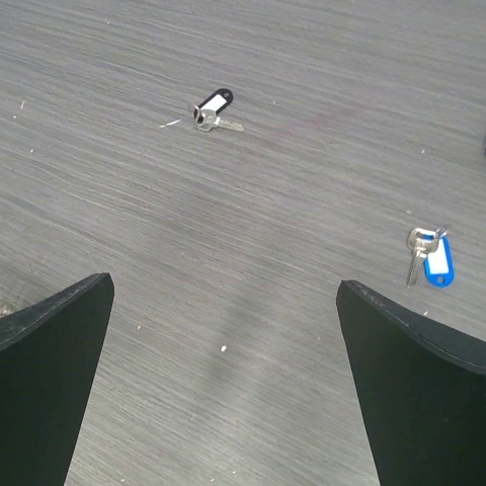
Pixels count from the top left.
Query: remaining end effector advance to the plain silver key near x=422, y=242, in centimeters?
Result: 14.0
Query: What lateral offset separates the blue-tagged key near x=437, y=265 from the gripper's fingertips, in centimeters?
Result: 18.0 right
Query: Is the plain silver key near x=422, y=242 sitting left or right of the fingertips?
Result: right
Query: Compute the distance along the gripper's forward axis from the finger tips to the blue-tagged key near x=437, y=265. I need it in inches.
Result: 4.7
